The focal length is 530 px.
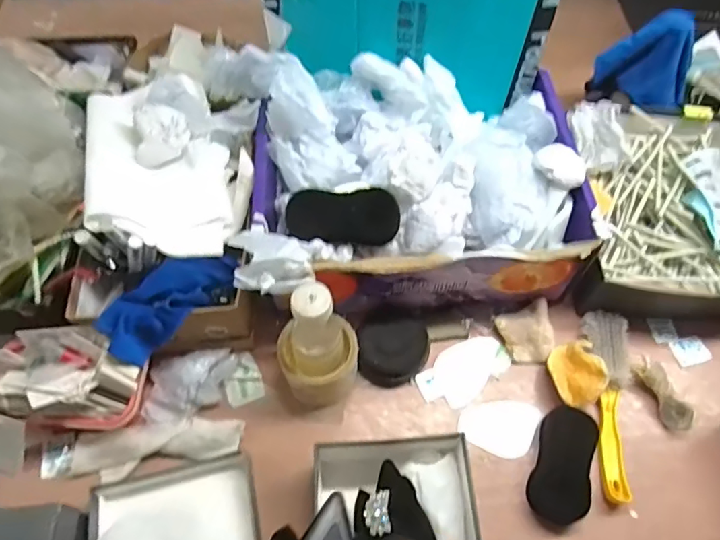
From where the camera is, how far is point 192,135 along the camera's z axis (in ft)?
2.285

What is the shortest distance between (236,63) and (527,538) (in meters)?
0.662

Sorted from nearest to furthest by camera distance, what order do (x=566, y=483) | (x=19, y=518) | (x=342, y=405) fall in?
(x=19, y=518) < (x=566, y=483) < (x=342, y=405)

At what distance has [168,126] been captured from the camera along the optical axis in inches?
26.85

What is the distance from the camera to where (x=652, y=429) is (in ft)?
2.065

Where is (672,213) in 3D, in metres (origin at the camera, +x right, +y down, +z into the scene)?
(0.436, -0.079, 0.718)

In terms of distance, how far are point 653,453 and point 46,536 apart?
25.36 inches

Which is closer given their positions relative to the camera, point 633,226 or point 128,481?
point 128,481

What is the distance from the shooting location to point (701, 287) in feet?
2.238

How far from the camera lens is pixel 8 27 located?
1.070 metres

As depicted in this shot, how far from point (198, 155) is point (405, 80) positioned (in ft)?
0.920

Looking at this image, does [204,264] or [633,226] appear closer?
[204,264]

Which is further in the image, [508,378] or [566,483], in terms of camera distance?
[508,378]

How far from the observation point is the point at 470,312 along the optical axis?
0.707m

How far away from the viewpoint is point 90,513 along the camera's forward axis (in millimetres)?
572

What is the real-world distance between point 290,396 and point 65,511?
252mm

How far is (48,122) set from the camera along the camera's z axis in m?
0.665

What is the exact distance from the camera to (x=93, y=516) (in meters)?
0.572

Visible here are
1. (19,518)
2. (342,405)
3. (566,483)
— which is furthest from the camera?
(342,405)

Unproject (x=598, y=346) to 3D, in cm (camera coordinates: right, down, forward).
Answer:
(30.1, 9.7, 65.6)

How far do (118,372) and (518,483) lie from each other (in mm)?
462

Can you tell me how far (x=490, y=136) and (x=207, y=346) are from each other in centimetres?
44.4

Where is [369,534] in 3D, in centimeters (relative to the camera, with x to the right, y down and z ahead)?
(1.0, 25.8, 52.0)
